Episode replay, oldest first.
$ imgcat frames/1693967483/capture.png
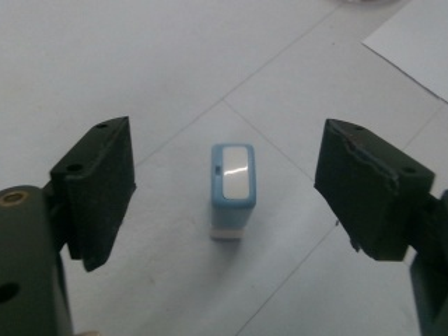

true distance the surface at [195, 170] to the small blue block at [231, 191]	6.9 centimetres.
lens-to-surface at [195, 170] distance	16.0 centimetres.
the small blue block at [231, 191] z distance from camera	9.4 centimetres.
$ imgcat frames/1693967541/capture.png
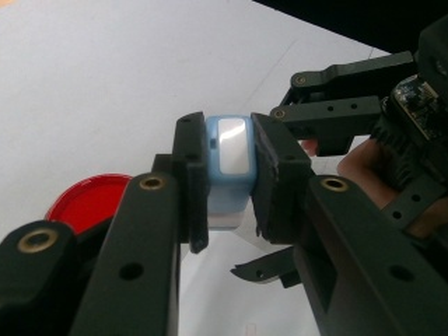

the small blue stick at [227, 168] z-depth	10.4 centimetres.
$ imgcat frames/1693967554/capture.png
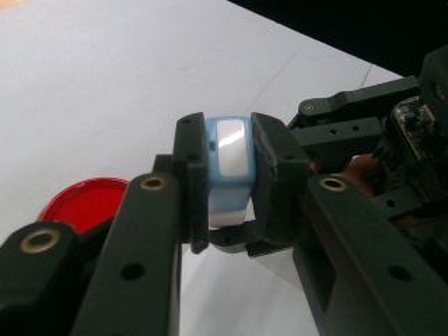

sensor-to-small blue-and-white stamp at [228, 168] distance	10.2 centimetres.
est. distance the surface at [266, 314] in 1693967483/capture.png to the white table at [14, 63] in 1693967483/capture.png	20.1 centimetres.
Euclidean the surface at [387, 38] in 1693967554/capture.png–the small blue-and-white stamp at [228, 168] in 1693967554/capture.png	68.0 centimetres.
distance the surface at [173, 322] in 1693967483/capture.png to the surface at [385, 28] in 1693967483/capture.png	21.9 centimetres.
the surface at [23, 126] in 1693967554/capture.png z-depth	23.4 centimetres.
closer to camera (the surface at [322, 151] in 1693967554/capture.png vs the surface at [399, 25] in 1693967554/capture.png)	The surface at [322, 151] in 1693967554/capture.png.
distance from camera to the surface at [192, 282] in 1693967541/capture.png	18.9 centimetres.
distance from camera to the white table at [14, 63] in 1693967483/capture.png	17.9 centimetres.
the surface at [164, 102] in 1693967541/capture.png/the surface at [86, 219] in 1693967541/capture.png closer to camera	The surface at [86, 219] in 1693967541/capture.png.
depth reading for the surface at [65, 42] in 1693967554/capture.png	31.1 centimetres.
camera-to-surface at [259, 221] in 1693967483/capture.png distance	15.2 centimetres.
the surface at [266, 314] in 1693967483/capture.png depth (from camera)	13.6 centimetres.
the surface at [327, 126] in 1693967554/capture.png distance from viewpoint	14.9 centimetres.
